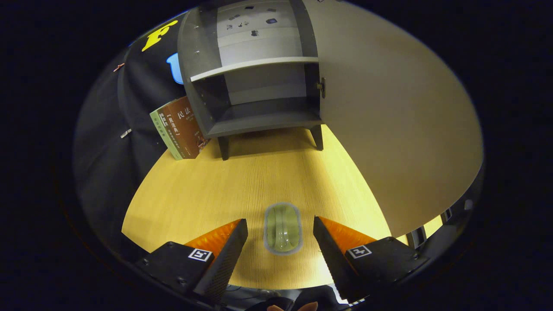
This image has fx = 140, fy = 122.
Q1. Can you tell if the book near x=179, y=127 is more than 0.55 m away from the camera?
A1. no

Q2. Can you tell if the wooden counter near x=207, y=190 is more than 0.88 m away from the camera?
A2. no

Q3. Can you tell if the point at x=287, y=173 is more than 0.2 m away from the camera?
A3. yes

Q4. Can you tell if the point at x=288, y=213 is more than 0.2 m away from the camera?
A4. yes

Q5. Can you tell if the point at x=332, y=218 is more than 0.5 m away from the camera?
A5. no

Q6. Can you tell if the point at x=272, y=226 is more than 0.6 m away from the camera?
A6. no

